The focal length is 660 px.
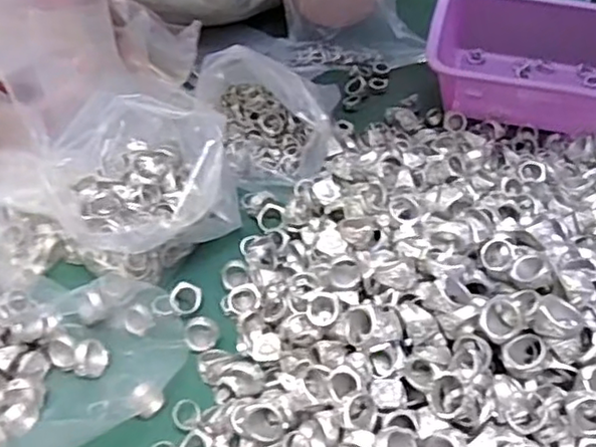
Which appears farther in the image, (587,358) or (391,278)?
(391,278)

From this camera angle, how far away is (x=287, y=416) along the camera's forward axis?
1.443 feet

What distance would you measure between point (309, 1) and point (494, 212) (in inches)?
18.66

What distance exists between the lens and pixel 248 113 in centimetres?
70.2

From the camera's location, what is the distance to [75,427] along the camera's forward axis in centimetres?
50.1

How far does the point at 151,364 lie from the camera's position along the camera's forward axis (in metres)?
0.54

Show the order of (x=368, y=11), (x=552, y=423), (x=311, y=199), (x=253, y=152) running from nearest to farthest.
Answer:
(x=552, y=423), (x=311, y=199), (x=253, y=152), (x=368, y=11)

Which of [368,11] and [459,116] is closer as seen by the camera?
[459,116]

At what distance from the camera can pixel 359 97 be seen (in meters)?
0.79

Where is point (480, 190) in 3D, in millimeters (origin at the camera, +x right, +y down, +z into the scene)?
(160, -29, 563)

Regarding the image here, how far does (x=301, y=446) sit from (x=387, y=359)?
79 mm

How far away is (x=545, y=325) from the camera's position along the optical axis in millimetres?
392

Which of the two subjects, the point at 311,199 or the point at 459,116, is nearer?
the point at 311,199

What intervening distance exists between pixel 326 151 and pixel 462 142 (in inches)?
5.64

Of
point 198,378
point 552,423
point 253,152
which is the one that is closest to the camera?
point 552,423

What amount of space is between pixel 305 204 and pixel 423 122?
0.784 feet

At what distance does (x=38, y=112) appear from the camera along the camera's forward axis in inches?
24.27

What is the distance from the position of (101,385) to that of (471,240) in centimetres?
30.4

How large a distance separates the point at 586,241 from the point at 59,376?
16.89 inches

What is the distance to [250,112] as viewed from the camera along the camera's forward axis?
70.2 centimetres

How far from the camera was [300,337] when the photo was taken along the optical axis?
469 mm

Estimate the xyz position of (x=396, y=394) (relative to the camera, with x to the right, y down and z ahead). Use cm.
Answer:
(6.3, 10.9, 41.9)

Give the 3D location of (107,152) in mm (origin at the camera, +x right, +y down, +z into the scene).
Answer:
(-163, -61, 587)
